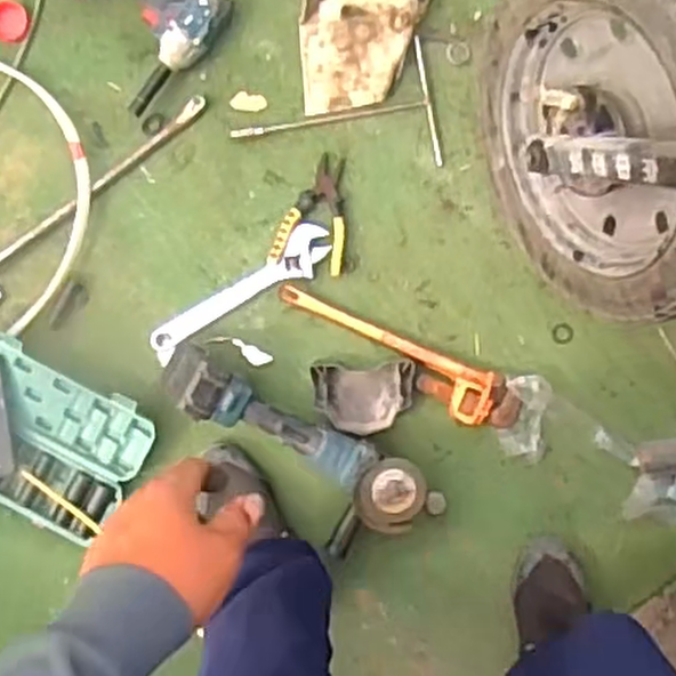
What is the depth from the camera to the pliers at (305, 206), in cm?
125.4
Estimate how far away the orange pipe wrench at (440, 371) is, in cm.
125.6
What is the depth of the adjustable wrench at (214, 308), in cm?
125.8
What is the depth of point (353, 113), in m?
1.243
